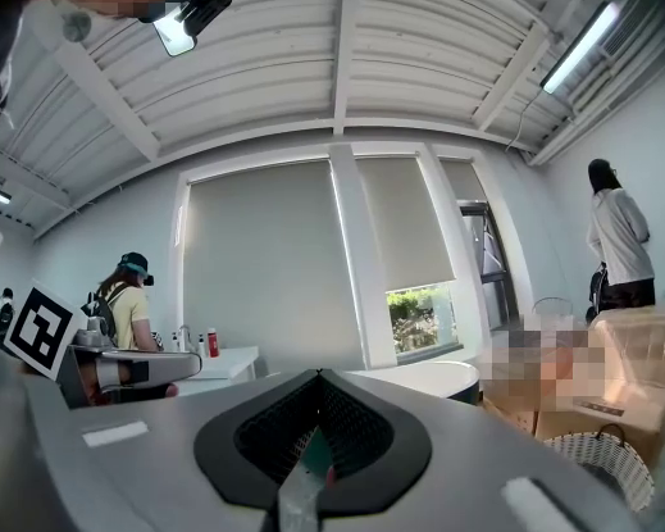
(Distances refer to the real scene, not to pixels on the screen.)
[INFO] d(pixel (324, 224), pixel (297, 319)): 3 ft
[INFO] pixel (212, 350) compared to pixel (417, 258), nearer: pixel (212, 350)
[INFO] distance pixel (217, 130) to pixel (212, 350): 7 ft
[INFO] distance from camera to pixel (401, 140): 6 ft
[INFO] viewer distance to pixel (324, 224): 6 ft
